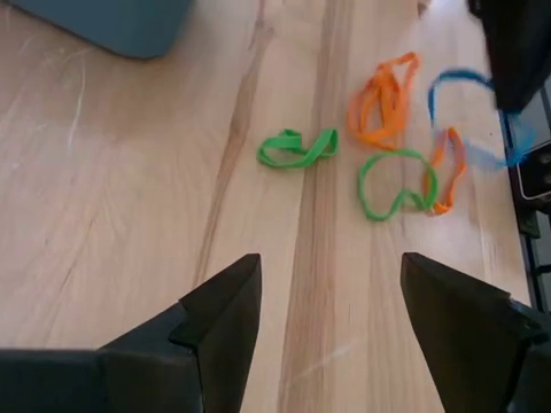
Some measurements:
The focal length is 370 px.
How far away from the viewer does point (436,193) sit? 0.248m.
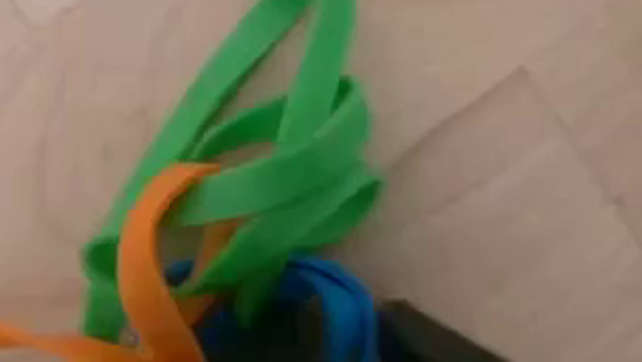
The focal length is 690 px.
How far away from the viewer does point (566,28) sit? 0.107m.
